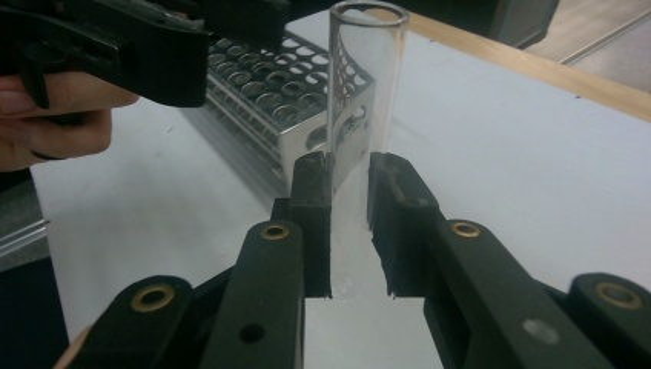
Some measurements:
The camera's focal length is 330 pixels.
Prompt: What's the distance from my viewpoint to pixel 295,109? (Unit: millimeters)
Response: Approximately 243 mm.

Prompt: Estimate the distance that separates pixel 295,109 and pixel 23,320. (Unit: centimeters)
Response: Approximately 27 cm.

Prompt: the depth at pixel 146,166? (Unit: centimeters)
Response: Approximately 32 cm.

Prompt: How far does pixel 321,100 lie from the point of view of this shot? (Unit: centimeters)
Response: Approximately 25 cm.

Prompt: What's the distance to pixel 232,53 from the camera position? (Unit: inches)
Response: Approximately 12 in.

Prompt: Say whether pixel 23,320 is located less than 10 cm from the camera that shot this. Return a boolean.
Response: False

